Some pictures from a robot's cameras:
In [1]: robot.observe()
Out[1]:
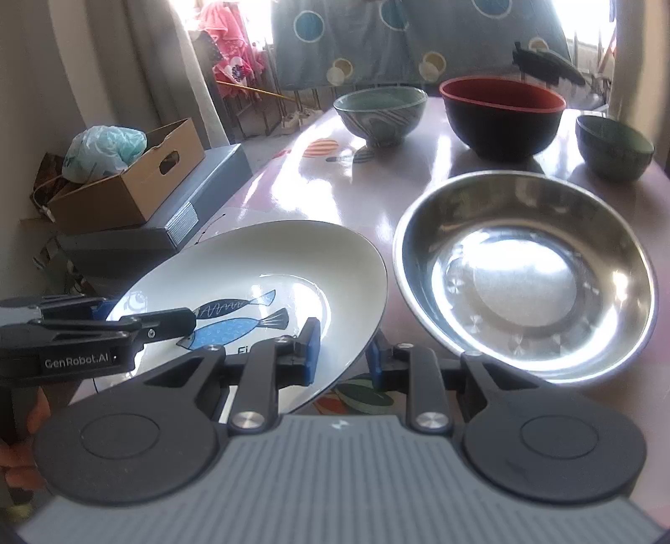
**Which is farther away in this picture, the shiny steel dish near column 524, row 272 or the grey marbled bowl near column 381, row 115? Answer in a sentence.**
It would be the grey marbled bowl.

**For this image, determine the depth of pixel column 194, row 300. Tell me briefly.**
Maybe 20.0 centimeters.

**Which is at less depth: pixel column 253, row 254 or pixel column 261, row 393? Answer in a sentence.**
Pixel column 261, row 393 is nearer.

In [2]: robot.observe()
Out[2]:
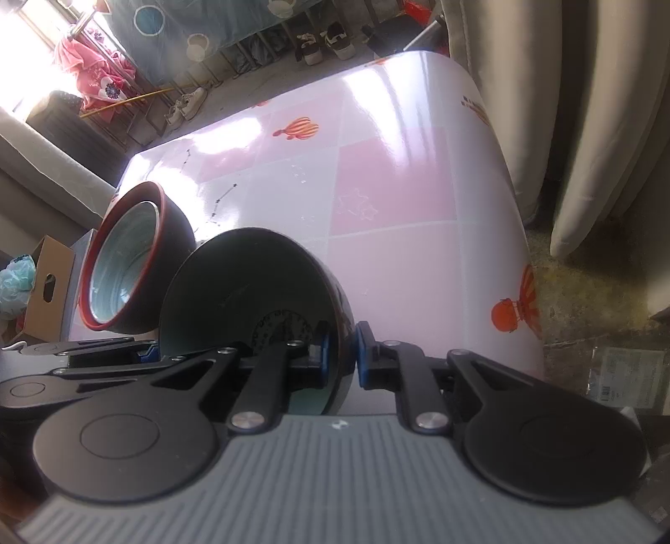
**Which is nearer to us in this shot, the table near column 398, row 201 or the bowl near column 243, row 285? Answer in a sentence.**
The closer one is the bowl.

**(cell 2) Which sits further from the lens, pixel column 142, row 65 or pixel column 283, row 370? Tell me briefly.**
Farther: pixel column 142, row 65

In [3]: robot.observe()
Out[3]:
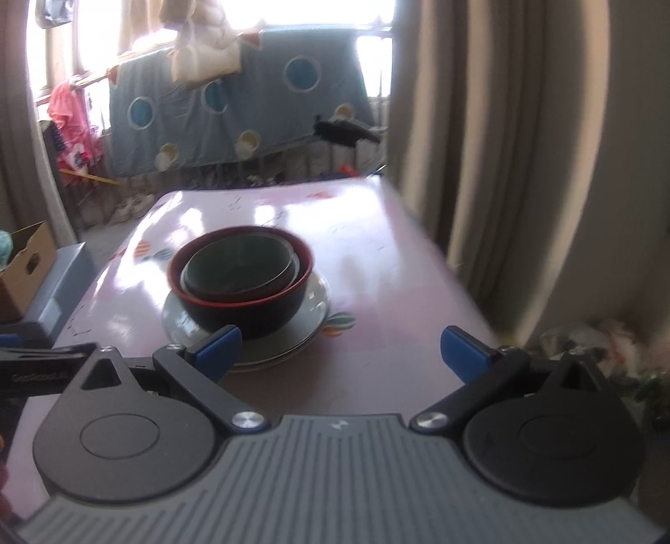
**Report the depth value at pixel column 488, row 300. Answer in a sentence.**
Pixel column 488, row 300 sits about 104.8 centimeters away.

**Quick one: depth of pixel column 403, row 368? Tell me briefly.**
31.9 centimeters from the camera.

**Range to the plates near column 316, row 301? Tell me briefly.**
About 34.9 centimeters from the camera.

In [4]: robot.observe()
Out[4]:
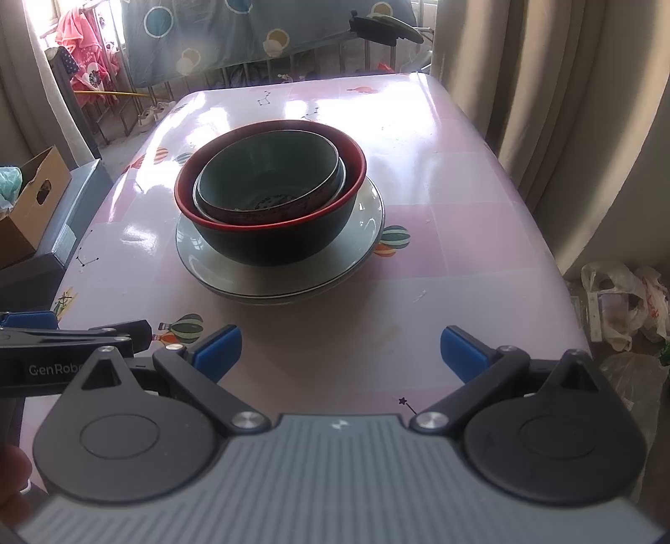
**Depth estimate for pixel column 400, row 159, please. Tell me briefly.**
Roughly 39.7 centimeters.

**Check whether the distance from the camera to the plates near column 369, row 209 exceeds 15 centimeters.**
Yes

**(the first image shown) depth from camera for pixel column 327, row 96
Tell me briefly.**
Roughly 190.6 centimeters from the viewpoint.

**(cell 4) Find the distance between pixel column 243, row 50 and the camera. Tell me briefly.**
Looks like 147.4 centimeters.

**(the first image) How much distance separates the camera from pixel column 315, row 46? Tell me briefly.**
162.3 centimeters, roughly.

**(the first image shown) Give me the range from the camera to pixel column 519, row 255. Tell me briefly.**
Approximately 22.3 centimeters.

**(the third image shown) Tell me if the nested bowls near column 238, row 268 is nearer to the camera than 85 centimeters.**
Yes

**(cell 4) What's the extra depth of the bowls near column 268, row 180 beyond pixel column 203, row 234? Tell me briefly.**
5.7 centimeters, approximately.

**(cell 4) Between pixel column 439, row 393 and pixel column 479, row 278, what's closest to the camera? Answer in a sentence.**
Pixel column 439, row 393 is in front.

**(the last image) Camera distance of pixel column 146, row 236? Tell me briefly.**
34.2 centimeters, roughly.

